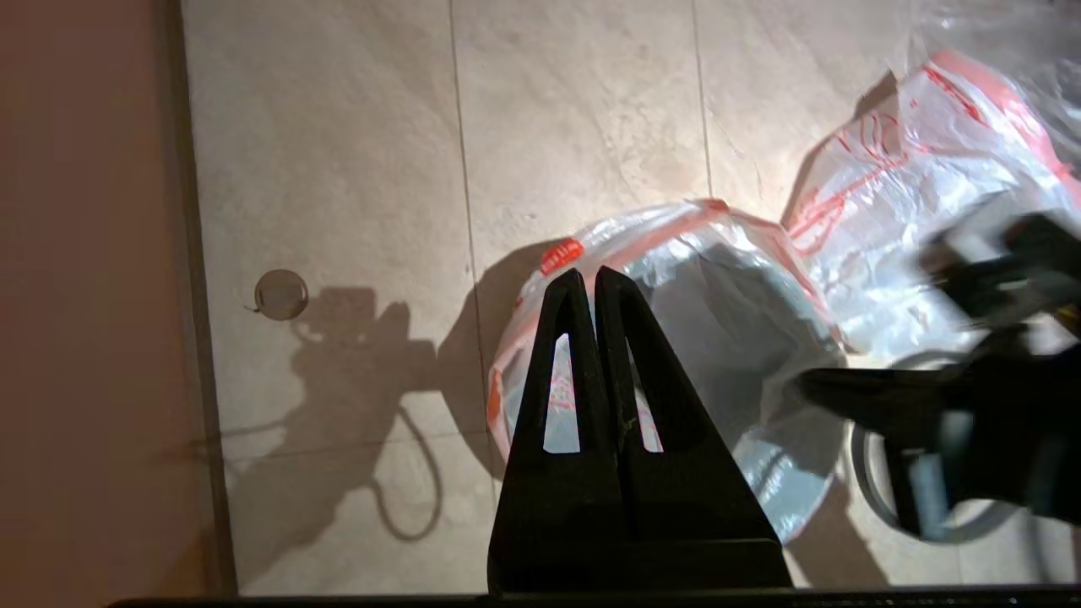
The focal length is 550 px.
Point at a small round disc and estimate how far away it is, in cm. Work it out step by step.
Location: (280, 295)
Edges: (256, 283), (305, 307)
Size in pixels = sqrt((305 - 256)^2 + (307 - 283)^2) = 55 px
Actual size ≈ 5.8 cm
Depth = focal length * actual size / size in pixels = 550 * 5.8 / 55 = 58.0 cm
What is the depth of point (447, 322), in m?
0.629
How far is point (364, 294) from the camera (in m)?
0.605
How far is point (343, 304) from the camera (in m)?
0.602
